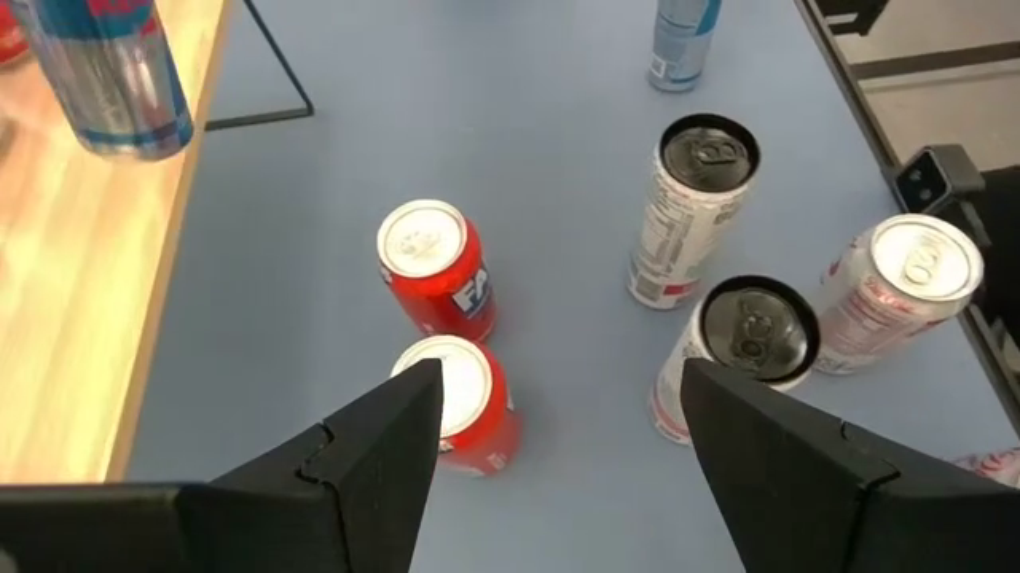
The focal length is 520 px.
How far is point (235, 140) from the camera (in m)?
0.52
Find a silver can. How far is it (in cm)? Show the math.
Position in the image: (901, 280)
Opposite edges: (856, 239), (914, 338)
Apparent size = sqrt((914 - 856)**2 + (338 - 239)**2) = 115 px
Real size ~ 6.3 cm
Depth = focal length * real size / apparent size = 520 * 6.3 / 115 = 28.5 cm
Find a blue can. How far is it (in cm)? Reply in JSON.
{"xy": [98, 38], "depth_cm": 22.6}
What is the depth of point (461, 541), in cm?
32.8
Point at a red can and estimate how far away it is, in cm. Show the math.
Position in the image: (426, 241)
Opposite edges: (387, 284), (483, 262)
Apparent size = sqrt((483 - 387)**2 + (284 - 262)**2) = 98 px
Real size ~ 5.9 cm
Depth = focal length * real size / apparent size = 520 * 5.9 / 98 = 31.3 cm
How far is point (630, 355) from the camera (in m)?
0.38
